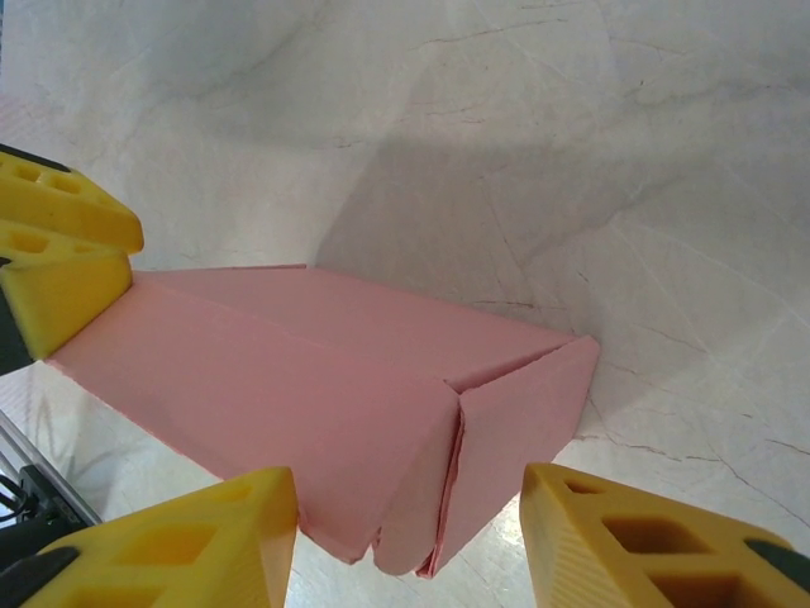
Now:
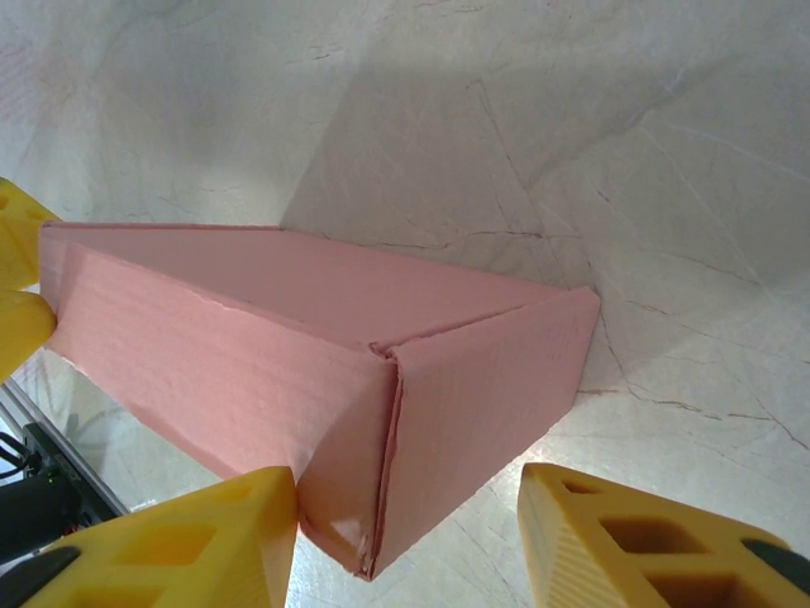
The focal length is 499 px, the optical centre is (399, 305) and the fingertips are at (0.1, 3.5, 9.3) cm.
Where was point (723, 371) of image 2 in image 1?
[681, 421]
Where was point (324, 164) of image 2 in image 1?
[343, 235]
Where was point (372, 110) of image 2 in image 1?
[388, 194]
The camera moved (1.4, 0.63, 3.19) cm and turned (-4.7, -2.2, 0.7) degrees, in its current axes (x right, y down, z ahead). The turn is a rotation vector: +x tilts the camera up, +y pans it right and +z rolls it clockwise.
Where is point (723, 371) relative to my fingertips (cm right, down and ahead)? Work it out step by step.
Match in image 1: (681, 421)
Lens distortion: small
Corrected for the turn = (681, 421) rotated by (4.7, 2.2, -0.7) degrees = (703, 377)
Shift in x = 703 − 723 = -20 px
Pixels from centre = 703 − 399 = 304 px
Depth = (focal length × move right − pixels from centre × move ahead) / shift = (499 × 1.4 − 304 × 3.19) / (-20) = (698.6 − 969.76) / (-20) = -271.16 / (-20) = 13.6 cm
Right of the camera = (x − centre x) × depth / focal length = (723 − 399) × 13.6 / 499 = 8.8 cm
Down from the camera = (y − centre y) × depth / focal length = (371 − 305) × 13.6 / 499 = 1.8 cm
From the fingertips = (right, down, depth) − fingertips = (8.8, 1.8, 13.6) − (0.1, 3.5, 9.3) = (8.7, -1.7, 4.3) cm
Would closing now pinch that exact spot? no
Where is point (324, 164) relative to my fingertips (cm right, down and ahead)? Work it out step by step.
Match in image 1: (343, 235)
Lens distortion: small
Corrected for the turn = (343, 235) rotated by (4.7, 2.2, -0.7) degrees = (361, 194)
Shift in x = 361 − 324 = 37 px
Pixels from centre = 361 − 399 = -38 px
Depth = (focal length × move right − pixels from centre × move ahead) / shift = (499 × 1.4 − (-38) × 3.19) / 37 = (698.6 − (-121.22)) / 37 = 819.82 / 37 = 22.2 cm
Right of the camera = (x − centre x) × depth / focal length = (324 − 399) × 22.2 / 499 = -3.3 cm
Down from the camera = (y − centre y) × depth / focal length = (164 − 305) × 22.2 / 499 = -6.3 cm
From the fingertips = (right, down, depth) − fingertips = (-3.3, -6.3, 22.2) − (0.1, 3.5, 9.3) = (-3.4, -9.8, 12.9) cm
Would closing now pinch that exact spot? no
